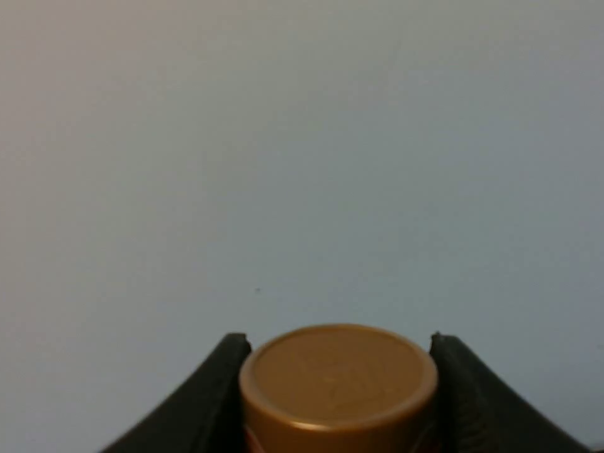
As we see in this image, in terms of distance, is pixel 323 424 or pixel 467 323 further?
pixel 467 323

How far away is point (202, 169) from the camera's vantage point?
1.014 ft

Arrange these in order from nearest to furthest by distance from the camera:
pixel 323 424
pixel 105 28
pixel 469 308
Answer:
pixel 323 424
pixel 105 28
pixel 469 308

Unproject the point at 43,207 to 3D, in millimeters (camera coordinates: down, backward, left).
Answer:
(-10, -302, 133)

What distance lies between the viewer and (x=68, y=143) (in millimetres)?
296

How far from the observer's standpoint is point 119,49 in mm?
289

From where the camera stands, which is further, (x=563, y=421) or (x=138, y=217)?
(x=563, y=421)

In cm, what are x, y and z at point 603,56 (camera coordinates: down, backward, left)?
(-9.8, -32.0, -17.2)

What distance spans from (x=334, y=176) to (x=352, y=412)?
0.792 ft

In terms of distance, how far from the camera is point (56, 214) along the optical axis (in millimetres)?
304

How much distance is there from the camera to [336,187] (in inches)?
12.63

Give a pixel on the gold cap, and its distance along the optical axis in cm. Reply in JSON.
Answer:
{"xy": [337, 383], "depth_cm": 9.1}

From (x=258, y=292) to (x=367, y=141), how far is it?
10.7 cm

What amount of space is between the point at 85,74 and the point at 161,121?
0.135ft

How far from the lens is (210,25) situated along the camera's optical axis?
0.958ft

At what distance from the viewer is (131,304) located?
32.3 centimetres

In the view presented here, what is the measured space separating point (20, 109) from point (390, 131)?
19.0cm

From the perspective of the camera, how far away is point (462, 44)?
1.014 feet
